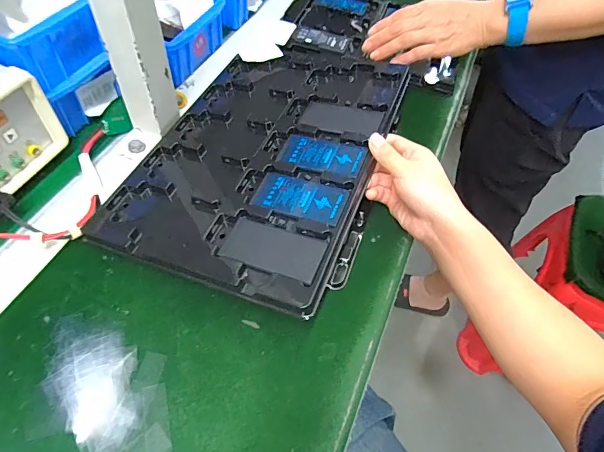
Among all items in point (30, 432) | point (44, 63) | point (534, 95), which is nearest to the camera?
point (30, 432)

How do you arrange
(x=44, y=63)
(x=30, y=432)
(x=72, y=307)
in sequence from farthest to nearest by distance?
(x=44, y=63) > (x=72, y=307) > (x=30, y=432)

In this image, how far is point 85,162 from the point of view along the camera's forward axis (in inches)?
16.64

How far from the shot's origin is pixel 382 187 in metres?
0.409

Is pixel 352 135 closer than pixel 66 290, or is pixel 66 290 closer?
pixel 66 290

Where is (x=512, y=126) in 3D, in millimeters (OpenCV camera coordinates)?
(323, -152, 611)

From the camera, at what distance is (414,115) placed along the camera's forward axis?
0.516m

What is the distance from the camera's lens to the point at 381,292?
37.2cm

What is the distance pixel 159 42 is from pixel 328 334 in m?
0.321

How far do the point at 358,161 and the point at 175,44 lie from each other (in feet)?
0.881

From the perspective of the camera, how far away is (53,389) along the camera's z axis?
306mm

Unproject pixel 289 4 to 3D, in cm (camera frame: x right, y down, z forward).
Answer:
(-2.0, -35.3, 63.3)

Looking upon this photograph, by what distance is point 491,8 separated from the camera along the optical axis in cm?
47.1

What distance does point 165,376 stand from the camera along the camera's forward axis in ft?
1.038

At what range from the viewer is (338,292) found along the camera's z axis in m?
0.369

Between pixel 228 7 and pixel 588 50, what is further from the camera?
pixel 228 7

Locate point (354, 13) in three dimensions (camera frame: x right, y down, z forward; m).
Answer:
(0.084, -0.339, 0.635)

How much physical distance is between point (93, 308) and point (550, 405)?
398 millimetres

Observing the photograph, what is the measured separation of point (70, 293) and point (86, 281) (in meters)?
0.016

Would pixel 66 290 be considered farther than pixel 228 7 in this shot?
No

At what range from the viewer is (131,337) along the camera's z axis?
33.3 centimetres

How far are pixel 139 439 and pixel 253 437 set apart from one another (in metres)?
0.083

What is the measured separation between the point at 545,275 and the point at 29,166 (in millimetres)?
903
